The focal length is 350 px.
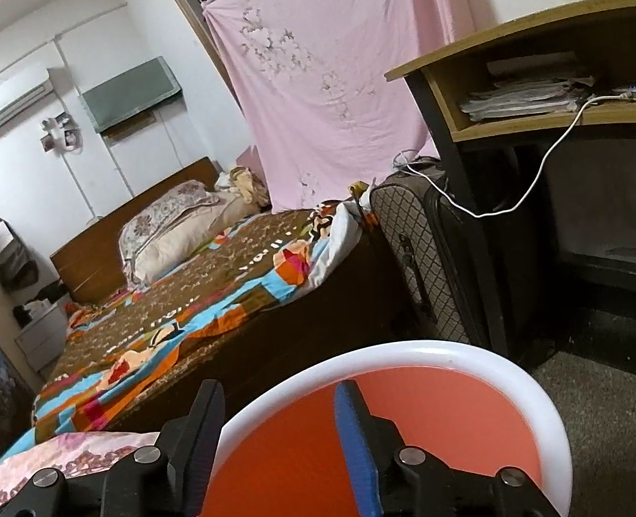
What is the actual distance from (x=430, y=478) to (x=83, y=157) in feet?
9.388

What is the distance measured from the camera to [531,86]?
0.416m

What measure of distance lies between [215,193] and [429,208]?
1750mm

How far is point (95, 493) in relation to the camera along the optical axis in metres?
0.056

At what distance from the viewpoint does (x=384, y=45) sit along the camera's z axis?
89.3cm

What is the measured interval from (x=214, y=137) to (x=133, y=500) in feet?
8.641

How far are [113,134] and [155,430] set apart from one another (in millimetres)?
2455

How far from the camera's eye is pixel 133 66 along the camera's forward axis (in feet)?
7.408

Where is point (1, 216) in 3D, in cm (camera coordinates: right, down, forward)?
(-235.7, -41.9, 182.8)

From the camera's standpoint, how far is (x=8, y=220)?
186.4 cm

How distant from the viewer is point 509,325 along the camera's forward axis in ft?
2.183

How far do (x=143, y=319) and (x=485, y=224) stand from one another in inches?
45.91

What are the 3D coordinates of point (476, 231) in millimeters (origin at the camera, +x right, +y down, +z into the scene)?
(296, -56, 606)

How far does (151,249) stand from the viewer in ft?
6.286

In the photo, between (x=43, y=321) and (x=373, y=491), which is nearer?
(x=373, y=491)

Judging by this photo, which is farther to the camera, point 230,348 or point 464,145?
point 230,348

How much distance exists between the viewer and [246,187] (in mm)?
2171

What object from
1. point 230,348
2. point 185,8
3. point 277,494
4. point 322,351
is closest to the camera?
point 277,494

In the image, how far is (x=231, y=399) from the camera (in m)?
0.667

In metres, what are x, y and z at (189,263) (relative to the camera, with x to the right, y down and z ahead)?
(-0.672, 0.017, 1.761)

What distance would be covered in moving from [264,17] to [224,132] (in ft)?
3.601

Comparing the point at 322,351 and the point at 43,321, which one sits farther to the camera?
the point at 43,321

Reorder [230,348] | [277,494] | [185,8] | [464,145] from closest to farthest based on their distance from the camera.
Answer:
[277,494], [464,145], [230,348], [185,8]
